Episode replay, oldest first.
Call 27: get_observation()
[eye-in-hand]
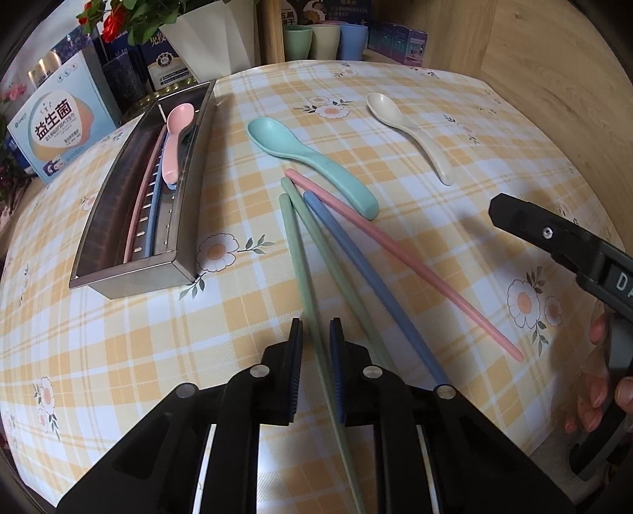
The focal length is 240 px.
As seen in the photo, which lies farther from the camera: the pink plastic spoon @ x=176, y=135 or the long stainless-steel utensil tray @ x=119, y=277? The pink plastic spoon.
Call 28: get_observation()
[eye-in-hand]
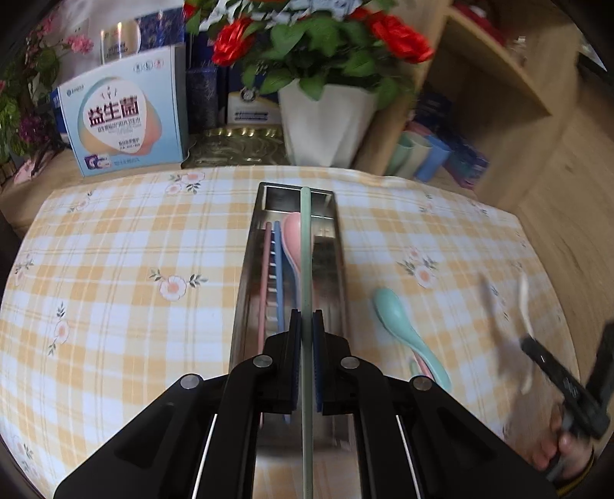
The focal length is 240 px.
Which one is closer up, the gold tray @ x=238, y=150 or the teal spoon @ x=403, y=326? The teal spoon.
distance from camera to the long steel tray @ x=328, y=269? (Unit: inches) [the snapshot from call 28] 10 inches.
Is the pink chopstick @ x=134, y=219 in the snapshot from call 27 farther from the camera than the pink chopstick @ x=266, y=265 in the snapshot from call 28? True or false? False.
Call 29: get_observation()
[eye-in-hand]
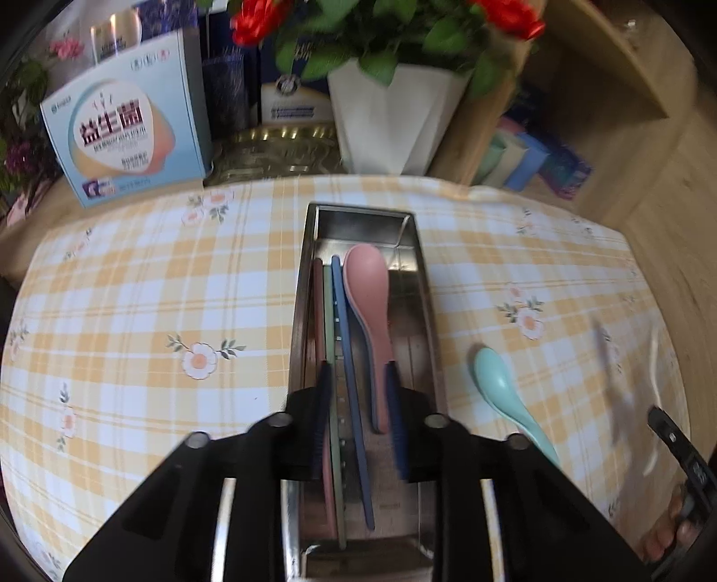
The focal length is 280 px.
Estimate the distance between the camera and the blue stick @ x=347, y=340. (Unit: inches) 8 inches.
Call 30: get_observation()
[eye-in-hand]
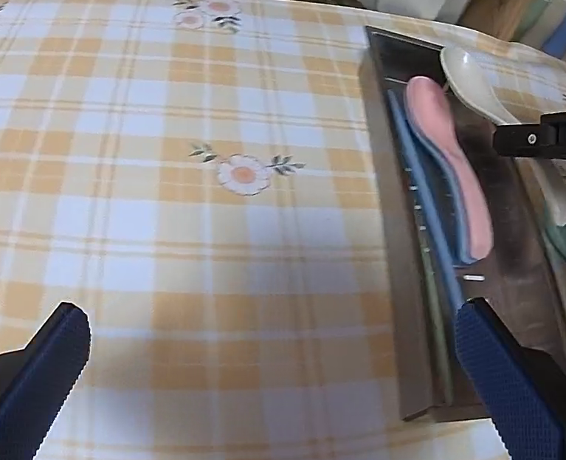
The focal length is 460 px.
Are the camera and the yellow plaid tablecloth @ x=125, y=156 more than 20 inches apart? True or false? False.
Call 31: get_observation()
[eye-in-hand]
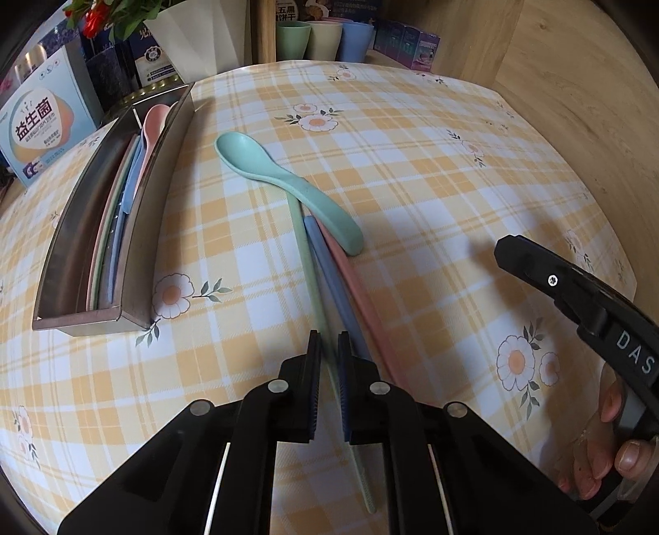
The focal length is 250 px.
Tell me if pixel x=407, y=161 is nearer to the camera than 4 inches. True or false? False.
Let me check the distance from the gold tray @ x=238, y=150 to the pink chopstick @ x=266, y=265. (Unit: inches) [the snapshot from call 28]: 12 inches.
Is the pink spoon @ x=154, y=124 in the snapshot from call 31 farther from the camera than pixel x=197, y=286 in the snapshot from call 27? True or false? True.
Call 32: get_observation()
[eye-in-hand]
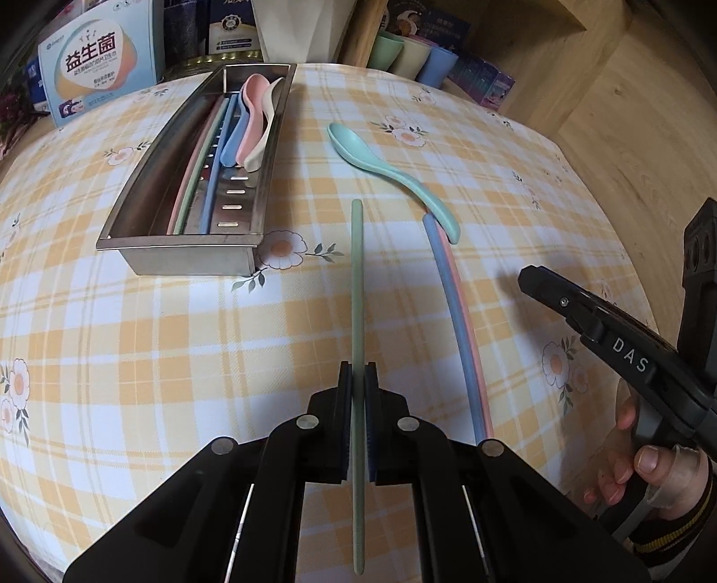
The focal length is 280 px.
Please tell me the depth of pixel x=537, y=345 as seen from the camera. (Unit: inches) 7 inches.
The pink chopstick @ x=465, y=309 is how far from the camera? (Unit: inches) 7 inches.
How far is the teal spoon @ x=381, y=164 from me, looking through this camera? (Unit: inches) 8 inches.
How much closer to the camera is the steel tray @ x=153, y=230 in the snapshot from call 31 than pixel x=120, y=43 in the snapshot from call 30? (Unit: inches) 7 inches.
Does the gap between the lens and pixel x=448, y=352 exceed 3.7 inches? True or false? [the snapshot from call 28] True.
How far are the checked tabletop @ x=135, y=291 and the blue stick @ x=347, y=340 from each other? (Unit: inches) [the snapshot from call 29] 8 inches.
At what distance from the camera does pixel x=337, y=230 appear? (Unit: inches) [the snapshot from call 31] 6 inches.
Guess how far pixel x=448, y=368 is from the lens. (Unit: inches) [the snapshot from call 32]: 6 inches.
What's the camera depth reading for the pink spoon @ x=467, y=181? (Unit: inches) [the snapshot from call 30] 11 inches.
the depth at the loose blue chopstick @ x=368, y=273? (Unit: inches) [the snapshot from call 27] 6 inches.
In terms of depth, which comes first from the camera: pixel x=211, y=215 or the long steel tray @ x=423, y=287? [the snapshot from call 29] The long steel tray @ x=423, y=287.
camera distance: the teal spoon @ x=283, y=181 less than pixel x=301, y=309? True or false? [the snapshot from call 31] False.
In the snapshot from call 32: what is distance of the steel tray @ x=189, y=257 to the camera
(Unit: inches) 5 inches.
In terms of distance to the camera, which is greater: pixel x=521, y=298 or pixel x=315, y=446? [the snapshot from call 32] Pixel x=521, y=298.
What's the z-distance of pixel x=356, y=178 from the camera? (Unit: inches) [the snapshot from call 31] 7 inches.
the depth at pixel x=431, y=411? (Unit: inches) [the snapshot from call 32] 6 inches.
